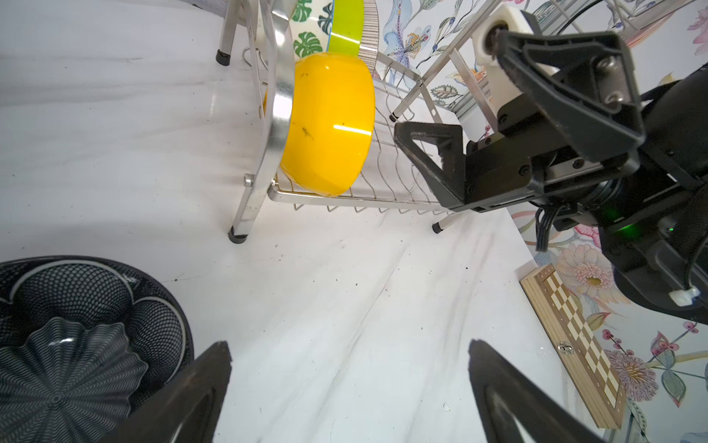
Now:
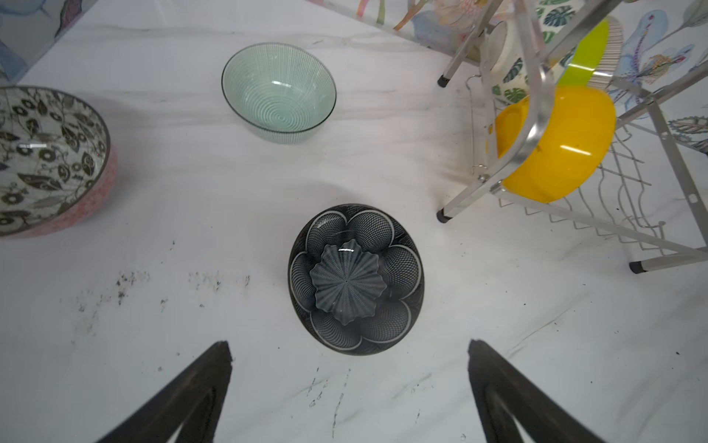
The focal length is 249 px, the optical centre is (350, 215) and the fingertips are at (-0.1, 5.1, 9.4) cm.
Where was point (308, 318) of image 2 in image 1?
out of view
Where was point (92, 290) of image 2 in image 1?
out of view
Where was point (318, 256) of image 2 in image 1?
out of view
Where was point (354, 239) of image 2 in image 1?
[56, 317]
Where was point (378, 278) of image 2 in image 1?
[131, 359]
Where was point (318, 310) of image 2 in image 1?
out of view
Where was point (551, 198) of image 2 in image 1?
[341, 188]
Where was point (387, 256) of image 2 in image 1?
[137, 319]
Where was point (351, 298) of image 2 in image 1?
[78, 428]
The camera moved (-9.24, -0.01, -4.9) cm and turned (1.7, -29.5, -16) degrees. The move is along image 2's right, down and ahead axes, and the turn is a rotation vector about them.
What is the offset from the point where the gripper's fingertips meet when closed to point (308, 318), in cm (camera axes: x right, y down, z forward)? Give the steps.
Same point in image 1: out of view, so can't triangulate
Depth ≈ 19.1 cm
Right of the camera ≈ -3.2 cm
Down from the camera ≈ 7.4 cm
Offset = (right, down, depth) − fingertips = (-3.2, 7.4, 19.1) − (-0.1, 5.1, 9.4) = (-3.1, 2.3, 9.7) cm
Would closing now pinch that exact spot? no
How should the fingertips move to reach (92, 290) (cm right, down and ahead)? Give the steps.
Same point in image 1: out of view, so can't triangulate
Depth ≈ 20.6 cm
Right of the camera ≈ -21.4 cm
Down from the camera ≈ 5.8 cm
Offset = (right, down, depth) − fingertips = (-21.4, 5.8, 20.6) − (-0.1, 5.1, 9.4) = (-21.3, 0.7, 11.2) cm
Would closing now pinch that exact spot? no
